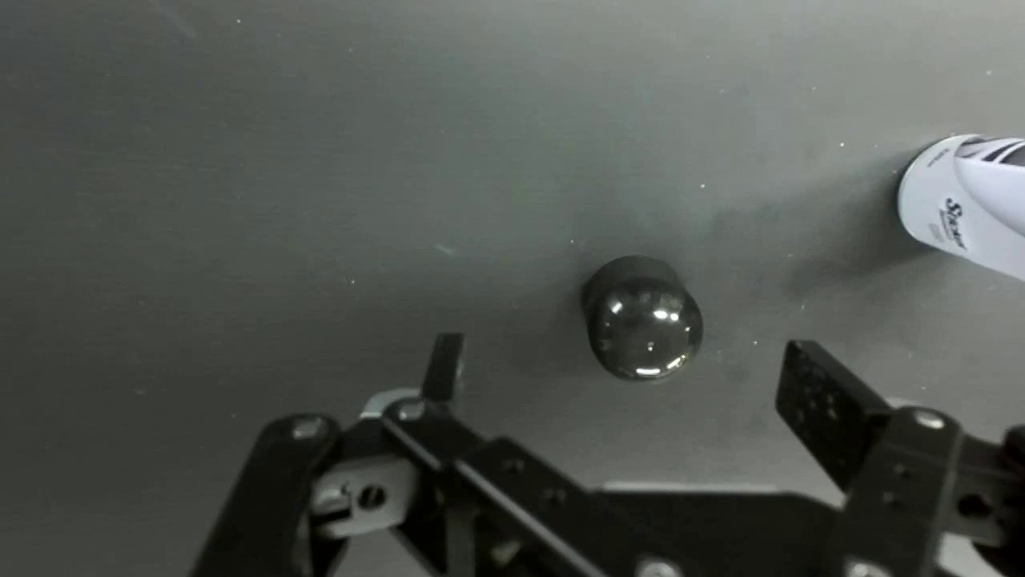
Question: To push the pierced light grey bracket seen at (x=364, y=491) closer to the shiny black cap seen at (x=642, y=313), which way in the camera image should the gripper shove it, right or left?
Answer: right

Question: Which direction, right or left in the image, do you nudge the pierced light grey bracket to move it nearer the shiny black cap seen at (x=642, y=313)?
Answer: right

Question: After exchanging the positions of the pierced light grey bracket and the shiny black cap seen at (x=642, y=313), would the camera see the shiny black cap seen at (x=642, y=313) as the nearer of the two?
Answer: yes

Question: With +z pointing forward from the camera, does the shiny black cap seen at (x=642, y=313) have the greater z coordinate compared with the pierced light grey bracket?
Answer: yes

